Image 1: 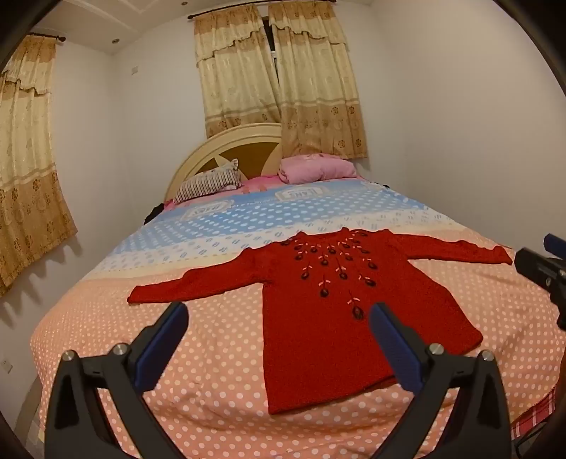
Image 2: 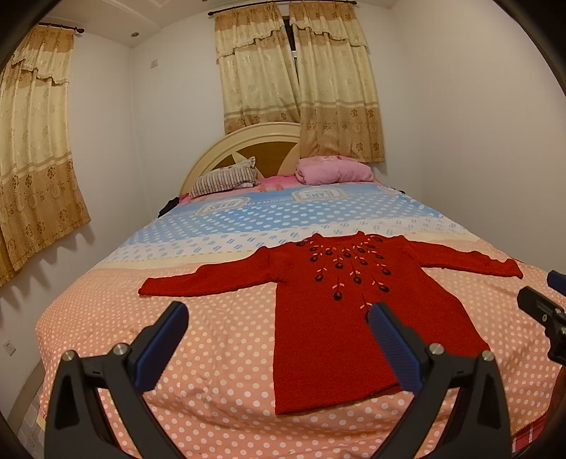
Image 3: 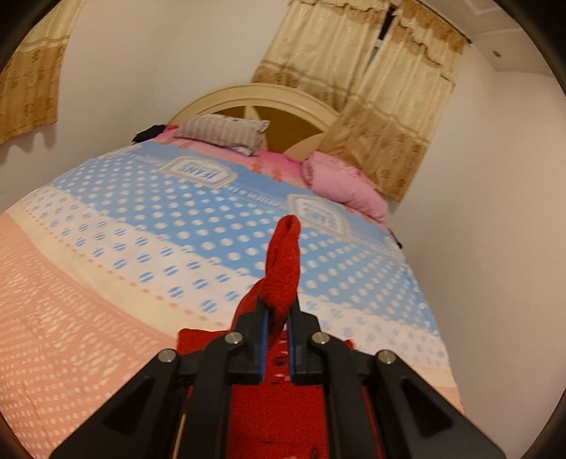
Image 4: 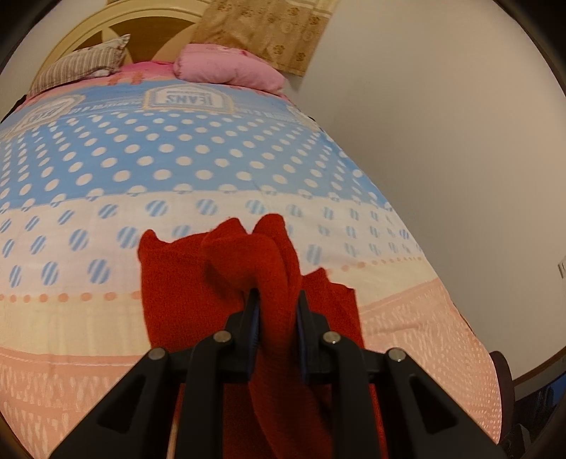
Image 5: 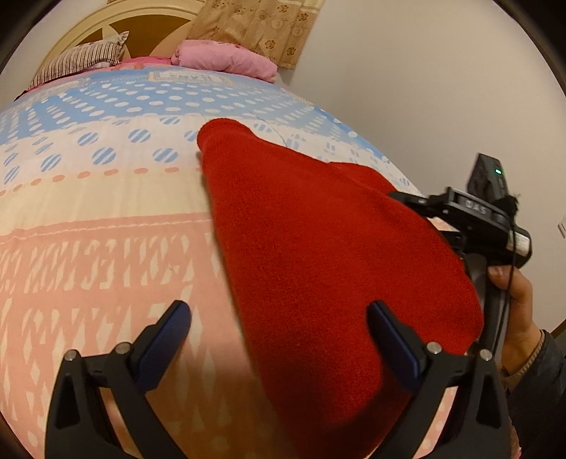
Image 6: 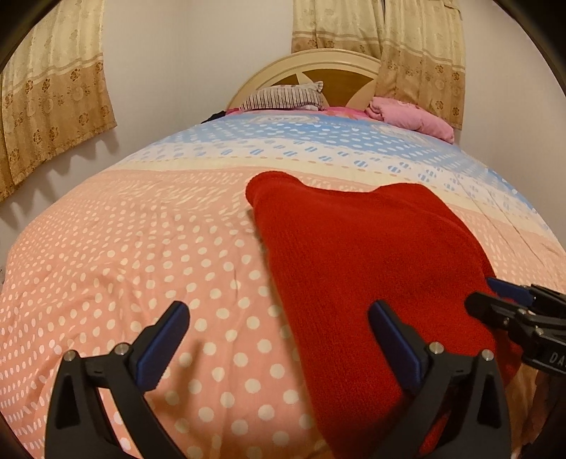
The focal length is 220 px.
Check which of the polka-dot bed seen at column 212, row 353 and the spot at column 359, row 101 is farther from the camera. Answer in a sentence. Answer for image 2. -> Between the polka-dot bed seen at column 212, row 353 and the spot at column 359, row 101, the greater distance from the camera belongs to the spot at column 359, row 101.
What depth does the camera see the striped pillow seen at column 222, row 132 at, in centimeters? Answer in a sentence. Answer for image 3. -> In camera coordinates, the striped pillow seen at column 222, row 132 has a depth of 125.4 cm.
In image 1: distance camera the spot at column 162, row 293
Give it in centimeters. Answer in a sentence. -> The spot at column 162, row 293 has a depth from the camera of 49.3 cm.
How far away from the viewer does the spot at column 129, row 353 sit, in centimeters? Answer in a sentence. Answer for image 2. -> The spot at column 129, row 353 is at a depth of 6.2 cm.
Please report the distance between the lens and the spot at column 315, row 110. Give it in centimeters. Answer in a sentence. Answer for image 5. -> Looking through the camera, the spot at column 315, row 110 is about 65.1 cm away.
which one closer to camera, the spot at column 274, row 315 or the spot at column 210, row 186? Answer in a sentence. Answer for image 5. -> The spot at column 274, row 315 and the spot at column 210, row 186 differ in depth, and the closer of them is the spot at column 274, row 315.
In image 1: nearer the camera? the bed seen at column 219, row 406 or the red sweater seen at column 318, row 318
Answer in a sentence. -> Of the bed seen at column 219, row 406 and the red sweater seen at column 318, row 318, the shallower in depth is the bed.
